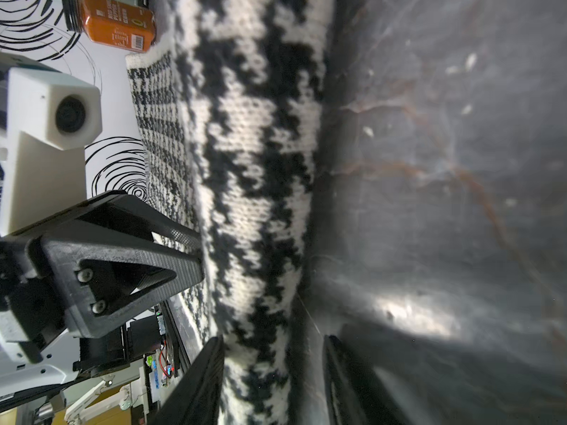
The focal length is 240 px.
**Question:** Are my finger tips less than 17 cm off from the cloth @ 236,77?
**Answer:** yes

